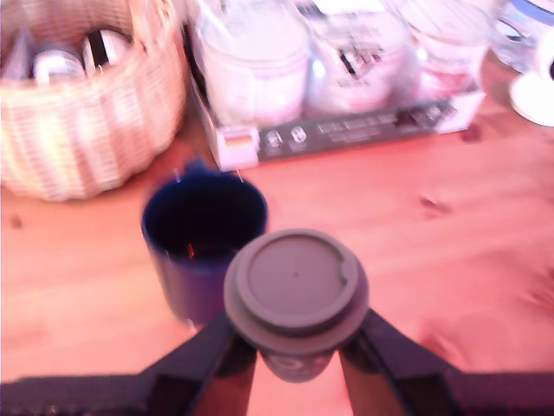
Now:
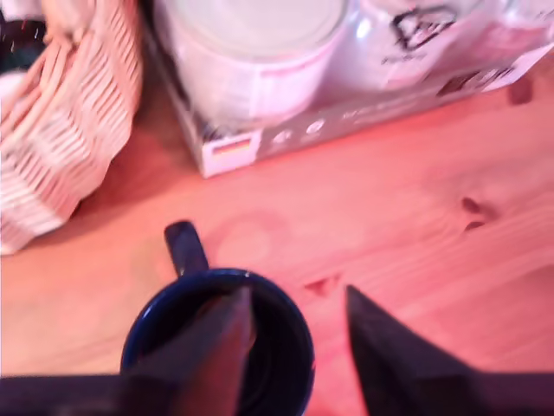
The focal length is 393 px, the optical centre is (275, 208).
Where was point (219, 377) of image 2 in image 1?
on the gripper
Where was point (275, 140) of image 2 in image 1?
[271, 144]
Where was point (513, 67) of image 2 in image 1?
[456, 111]
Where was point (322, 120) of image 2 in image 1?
[303, 130]
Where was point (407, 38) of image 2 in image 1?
[354, 68]
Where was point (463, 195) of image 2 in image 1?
[421, 196]
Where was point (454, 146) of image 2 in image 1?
[415, 165]
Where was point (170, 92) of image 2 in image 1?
[201, 110]
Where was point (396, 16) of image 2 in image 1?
[342, 52]
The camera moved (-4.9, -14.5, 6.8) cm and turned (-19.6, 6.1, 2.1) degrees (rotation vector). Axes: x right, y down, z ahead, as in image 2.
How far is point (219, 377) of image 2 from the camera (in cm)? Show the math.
Match in image 1: it moves with the camera, so can't triangulate
Depth by eye: about 10.2 cm
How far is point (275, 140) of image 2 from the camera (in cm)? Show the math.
Match in image 1: (271, 144)
Lens distortion: small
With the camera's turn undone = (271, 144) rotated by (19.6, -6.1, -2.1) degrees = (220, -9)
Parallax in y = -9 - 140 = -149 px
Pixels from centre = -9 - 208 = -217 px
Depth = (focal length * move down - pixels from centre * move ahead) / parallax = (393 * (-14.5) - (-217) * 6.8) / (-149) = (-5698.5 - (-1475.6)) / (-149) = -4222.9 / (-149) = 28.3 cm
